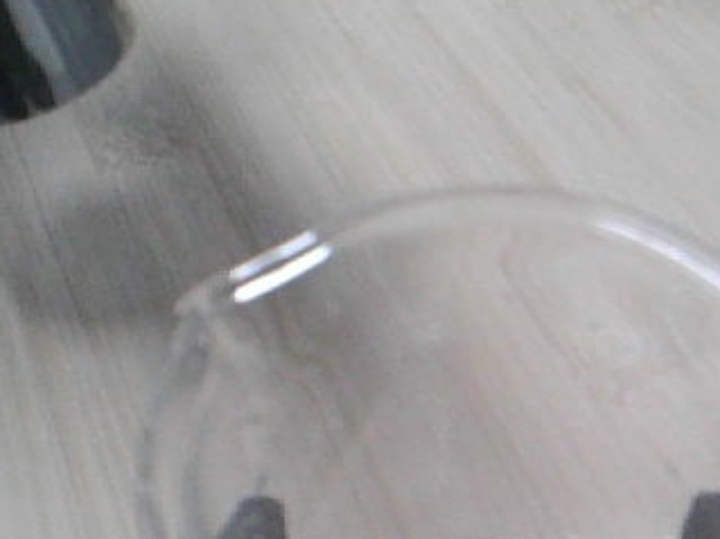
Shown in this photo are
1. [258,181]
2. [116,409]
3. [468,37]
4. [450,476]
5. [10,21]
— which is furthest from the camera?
[468,37]

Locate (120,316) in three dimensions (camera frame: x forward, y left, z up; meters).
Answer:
(0.203, 0.042, -0.008)

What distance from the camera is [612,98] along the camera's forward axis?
0.770ft

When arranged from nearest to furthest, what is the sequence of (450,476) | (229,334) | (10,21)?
(229,334), (450,476), (10,21)

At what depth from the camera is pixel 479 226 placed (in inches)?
3.97

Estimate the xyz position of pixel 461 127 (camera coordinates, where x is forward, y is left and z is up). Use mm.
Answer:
(232, -21, 30)

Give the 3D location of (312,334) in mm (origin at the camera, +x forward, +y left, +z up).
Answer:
(103, 4, -6)

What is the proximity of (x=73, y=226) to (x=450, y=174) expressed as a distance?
73 millimetres

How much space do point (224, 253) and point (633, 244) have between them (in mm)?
123

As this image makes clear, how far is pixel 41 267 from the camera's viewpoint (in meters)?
0.21

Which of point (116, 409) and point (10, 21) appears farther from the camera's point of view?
point (116, 409)

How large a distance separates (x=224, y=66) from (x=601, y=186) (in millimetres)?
90

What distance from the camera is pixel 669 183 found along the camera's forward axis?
0.706 feet

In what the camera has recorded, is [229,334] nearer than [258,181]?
Yes

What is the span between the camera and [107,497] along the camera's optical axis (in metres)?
0.18

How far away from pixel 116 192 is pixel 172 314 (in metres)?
0.04

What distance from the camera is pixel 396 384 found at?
11.1 centimetres

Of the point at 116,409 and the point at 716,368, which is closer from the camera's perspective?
the point at 716,368

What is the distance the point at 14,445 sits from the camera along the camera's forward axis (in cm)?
18.5

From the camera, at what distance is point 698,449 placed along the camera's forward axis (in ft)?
0.35

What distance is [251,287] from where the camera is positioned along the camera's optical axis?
10.2 cm

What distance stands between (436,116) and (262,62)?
0.04 metres
